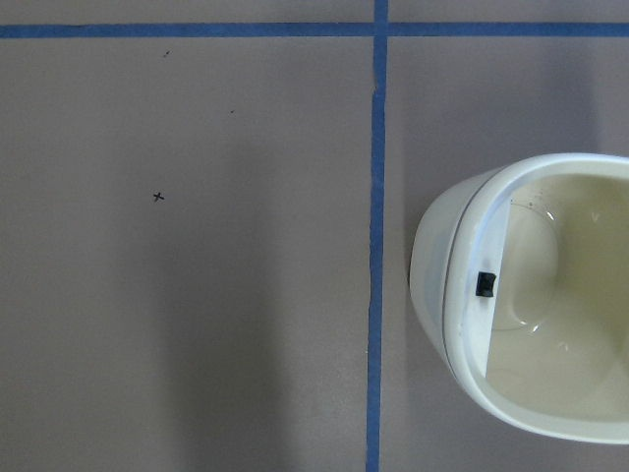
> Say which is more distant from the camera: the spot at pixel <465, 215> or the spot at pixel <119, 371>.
The spot at pixel <119, 371>
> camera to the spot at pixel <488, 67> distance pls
33.9 cm
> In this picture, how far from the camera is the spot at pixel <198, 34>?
34.1 cm
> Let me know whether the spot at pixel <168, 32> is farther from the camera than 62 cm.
No
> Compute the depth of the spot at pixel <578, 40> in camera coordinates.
33.6 cm
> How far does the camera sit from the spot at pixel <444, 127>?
34.2 cm
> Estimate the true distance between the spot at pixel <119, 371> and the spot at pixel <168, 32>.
26.4 cm
